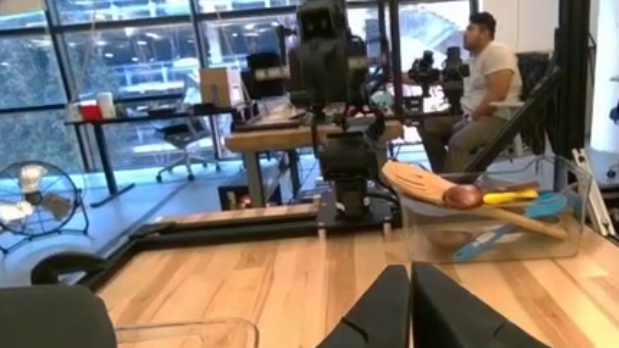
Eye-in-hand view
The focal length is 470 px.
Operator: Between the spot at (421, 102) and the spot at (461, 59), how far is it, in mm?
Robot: around 471 mm
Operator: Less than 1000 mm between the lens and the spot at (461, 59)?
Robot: no
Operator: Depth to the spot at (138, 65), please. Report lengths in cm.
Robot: around 468.9 cm
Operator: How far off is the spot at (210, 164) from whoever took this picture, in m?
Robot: around 4.452 m
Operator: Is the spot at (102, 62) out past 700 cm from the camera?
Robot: no
